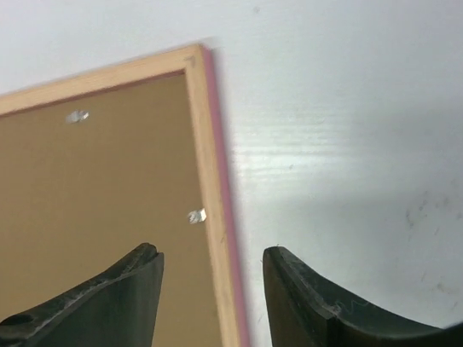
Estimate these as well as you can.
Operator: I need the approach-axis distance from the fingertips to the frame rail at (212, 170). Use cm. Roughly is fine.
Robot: roughly 12 cm
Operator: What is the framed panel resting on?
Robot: A glossy white surface
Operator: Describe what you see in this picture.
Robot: Two black gripper fingers are above a flat brown panel with a light wooden frame and small shiny metal tabs, lying on a glossy white surface.
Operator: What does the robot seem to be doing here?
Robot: Possibly reaching for a framed panel
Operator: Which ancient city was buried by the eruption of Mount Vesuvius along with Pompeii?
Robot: Herculaneum
